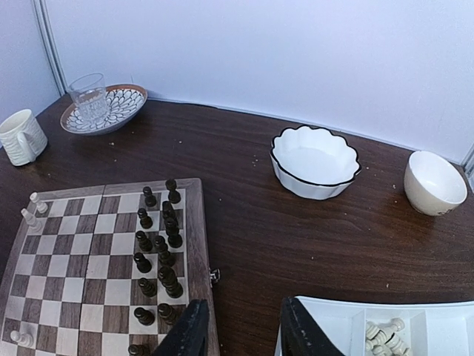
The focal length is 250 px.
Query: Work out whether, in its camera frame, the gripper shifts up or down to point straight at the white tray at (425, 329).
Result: down
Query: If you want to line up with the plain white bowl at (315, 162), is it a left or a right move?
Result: right
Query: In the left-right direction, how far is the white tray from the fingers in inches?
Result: right: 7.8
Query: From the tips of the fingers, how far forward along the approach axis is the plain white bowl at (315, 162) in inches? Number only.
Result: 12.4
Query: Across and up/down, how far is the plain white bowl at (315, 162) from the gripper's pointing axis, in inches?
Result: right: 4.7 / down: 2.1
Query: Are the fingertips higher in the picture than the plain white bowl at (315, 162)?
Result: no
